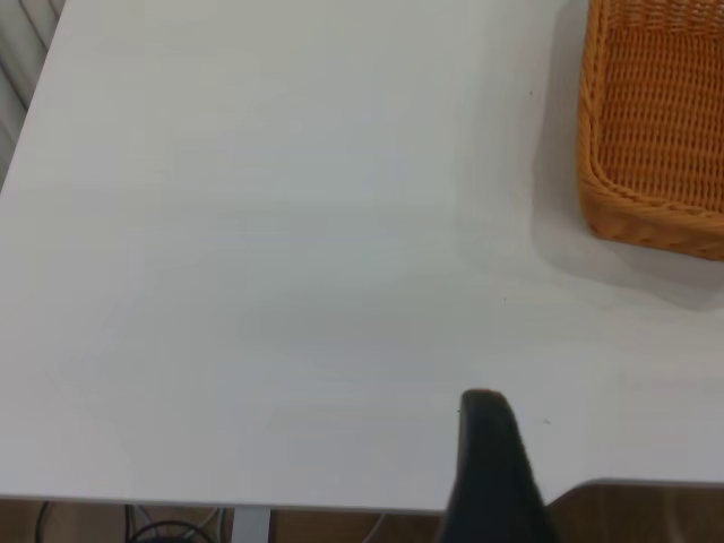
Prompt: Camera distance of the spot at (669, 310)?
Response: Somewhere near 511 millimetres.

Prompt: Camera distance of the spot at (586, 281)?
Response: Somewhere near 521 millimetres.

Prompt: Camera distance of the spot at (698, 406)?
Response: Somewhere near 475 millimetres.

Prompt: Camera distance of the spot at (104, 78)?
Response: Somewhere near 596 millimetres.

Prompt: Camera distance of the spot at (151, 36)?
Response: Somewhere near 620 millimetres.

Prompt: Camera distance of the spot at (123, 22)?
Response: Somewhere near 627 millimetres.

